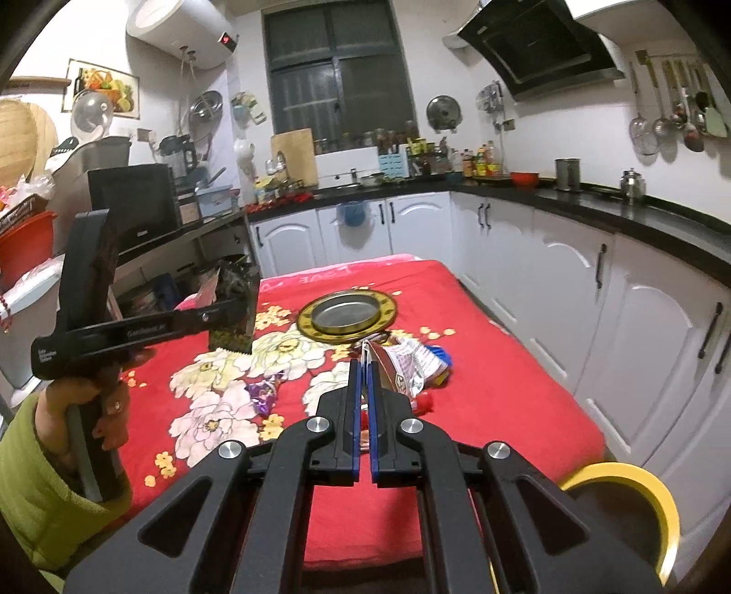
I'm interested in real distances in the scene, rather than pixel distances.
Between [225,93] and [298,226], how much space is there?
1.185m

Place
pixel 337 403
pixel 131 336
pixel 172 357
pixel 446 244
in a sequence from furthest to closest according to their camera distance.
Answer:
pixel 446 244 > pixel 172 357 > pixel 131 336 > pixel 337 403

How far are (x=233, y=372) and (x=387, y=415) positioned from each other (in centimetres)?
40.8

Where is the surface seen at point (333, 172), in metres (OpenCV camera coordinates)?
(-0.238, -0.992, 2.027)

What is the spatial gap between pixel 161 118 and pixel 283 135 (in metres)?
0.986

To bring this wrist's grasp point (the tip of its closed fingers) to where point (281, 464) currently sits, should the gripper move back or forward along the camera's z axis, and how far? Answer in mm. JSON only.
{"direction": "back", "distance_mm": 68}

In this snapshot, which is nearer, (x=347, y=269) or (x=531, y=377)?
(x=531, y=377)

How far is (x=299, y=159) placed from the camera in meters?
1.910

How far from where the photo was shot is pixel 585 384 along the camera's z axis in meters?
0.672

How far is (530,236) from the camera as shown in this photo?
0.910m

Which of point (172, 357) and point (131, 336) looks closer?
point (131, 336)

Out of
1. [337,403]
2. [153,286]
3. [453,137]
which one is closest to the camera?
[337,403]

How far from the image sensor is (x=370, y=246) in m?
1.711

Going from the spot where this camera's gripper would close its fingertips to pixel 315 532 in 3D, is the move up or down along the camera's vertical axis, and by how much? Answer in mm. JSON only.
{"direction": "down", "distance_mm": 180}

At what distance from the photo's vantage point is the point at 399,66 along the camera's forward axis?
1721 mm

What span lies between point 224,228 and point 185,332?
165.5 centimetres

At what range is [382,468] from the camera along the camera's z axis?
0.066 meters

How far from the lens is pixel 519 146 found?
4.752ft

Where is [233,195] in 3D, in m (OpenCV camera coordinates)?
(-0.805, -0.646, 1.513)

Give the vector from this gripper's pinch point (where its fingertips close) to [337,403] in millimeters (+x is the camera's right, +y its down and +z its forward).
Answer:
(-10, 0, -34)

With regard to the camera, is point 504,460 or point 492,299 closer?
point 504,460

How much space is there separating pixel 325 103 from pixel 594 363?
247.4cm

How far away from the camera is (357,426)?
3.28 inches

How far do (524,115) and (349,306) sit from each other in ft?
5.803

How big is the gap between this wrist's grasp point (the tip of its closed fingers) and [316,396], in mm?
257

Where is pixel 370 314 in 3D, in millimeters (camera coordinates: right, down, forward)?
(13, 27, 544)

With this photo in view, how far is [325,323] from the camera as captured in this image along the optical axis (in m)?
0.536
